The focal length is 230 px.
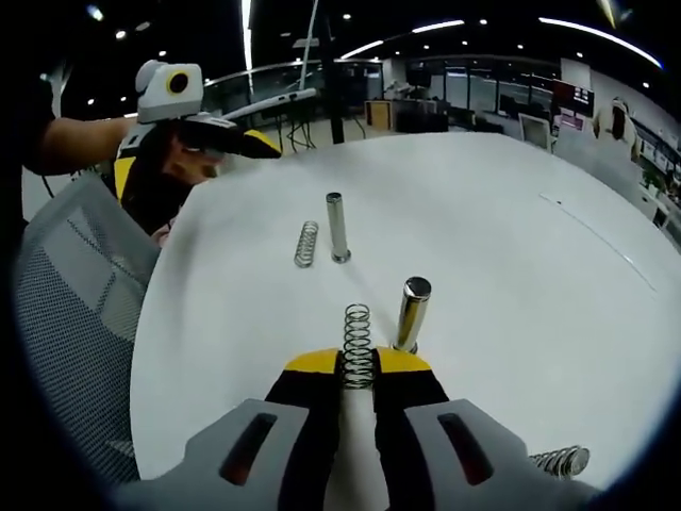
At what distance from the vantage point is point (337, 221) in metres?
0.167

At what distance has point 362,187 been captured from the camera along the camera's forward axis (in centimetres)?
30.4

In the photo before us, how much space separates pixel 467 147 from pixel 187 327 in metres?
0.677

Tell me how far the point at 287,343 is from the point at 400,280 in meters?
0.092

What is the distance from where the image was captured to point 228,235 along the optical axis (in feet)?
0.786

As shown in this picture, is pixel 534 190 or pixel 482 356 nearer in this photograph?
pixel 482 356

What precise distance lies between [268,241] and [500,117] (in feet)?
16.509

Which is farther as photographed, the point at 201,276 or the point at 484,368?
the point at 201,276

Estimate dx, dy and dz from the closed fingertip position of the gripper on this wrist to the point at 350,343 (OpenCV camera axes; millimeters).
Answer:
(-3, -8, 1)

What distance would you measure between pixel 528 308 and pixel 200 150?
0.358 meters

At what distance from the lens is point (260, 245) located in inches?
8.53

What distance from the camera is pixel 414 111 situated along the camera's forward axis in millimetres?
4177

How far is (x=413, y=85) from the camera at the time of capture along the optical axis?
3834mm

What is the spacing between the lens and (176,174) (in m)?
0.214

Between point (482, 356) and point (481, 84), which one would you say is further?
point (481, 84)

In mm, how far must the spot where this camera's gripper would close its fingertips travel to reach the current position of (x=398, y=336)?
33

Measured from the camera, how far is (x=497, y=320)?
125 mm

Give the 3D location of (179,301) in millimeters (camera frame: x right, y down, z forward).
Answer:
(-156, 45, 160)

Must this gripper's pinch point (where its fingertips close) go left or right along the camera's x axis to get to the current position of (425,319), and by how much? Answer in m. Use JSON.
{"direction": "right", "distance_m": 0.045}

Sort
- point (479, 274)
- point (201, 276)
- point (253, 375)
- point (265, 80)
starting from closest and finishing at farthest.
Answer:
point (253, 375)
point (479, 274)
point (201, 276)
point (265, 80)

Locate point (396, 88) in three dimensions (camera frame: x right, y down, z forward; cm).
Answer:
(111.9, -390.5, 428.7)

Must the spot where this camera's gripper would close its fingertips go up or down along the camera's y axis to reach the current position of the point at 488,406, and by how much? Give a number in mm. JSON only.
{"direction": "down", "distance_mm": 22}

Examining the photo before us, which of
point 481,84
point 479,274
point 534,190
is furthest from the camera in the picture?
point 481,84

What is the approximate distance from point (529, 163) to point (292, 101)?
61.1 cm

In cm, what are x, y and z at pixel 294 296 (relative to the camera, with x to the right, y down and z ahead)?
(-4.1, 3.3, 16.1)

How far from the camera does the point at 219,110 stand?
400.2cm

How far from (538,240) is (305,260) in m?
0.249
